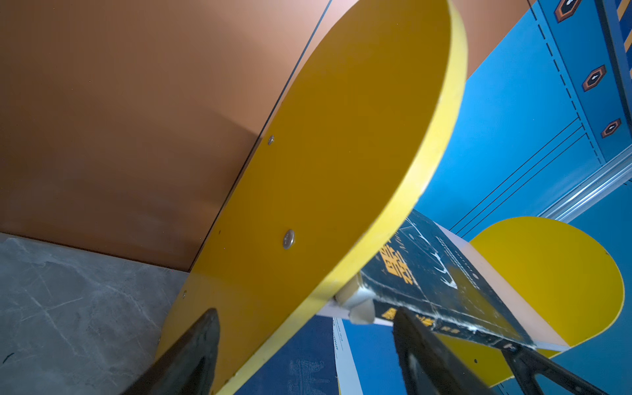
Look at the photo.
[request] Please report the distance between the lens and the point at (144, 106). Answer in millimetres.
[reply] 327
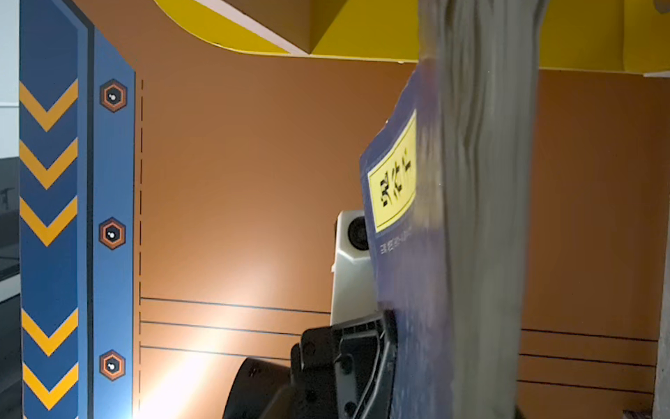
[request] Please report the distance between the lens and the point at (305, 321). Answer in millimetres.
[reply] 747
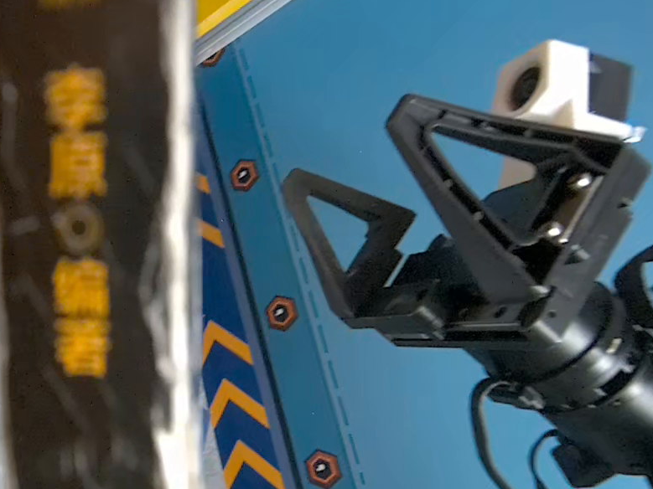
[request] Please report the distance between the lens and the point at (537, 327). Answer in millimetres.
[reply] 257
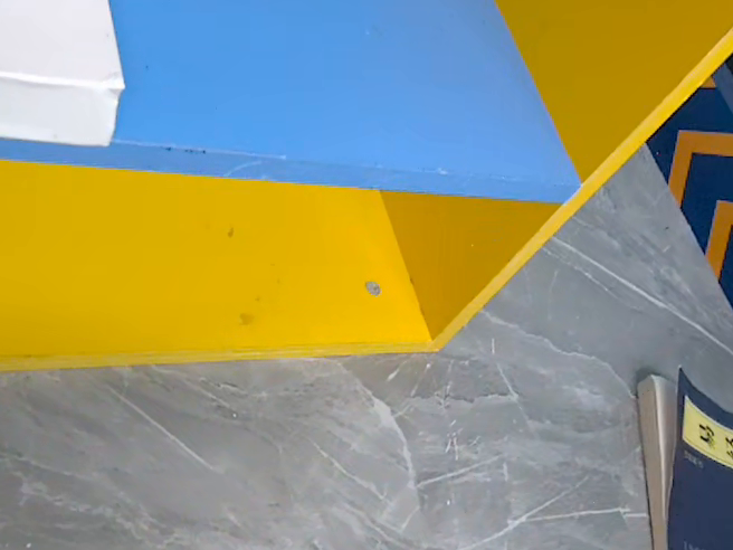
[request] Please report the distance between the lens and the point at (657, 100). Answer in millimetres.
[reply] 331
